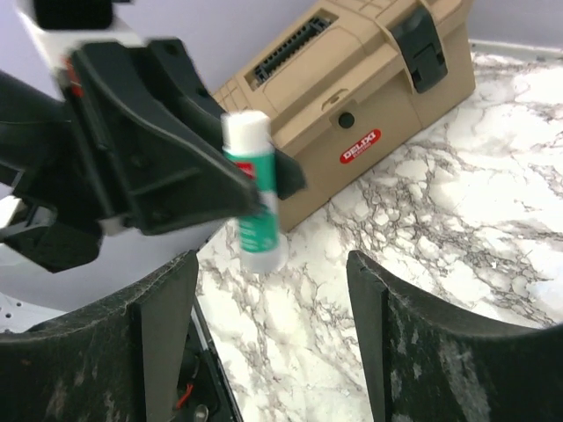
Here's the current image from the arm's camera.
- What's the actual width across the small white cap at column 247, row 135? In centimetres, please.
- Approx. 2.0 centimetres.
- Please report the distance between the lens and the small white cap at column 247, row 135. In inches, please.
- Approx. 5.3 inches.
